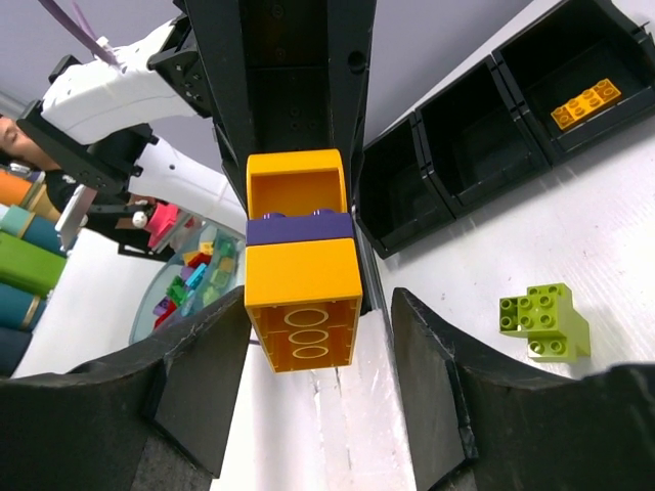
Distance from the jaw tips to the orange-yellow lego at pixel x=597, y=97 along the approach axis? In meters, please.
0.323

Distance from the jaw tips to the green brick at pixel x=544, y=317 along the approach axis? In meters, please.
0.080

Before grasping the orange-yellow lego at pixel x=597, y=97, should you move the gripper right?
yes

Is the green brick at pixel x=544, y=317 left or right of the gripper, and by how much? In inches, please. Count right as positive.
+6.8

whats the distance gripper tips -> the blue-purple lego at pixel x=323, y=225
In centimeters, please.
3.7

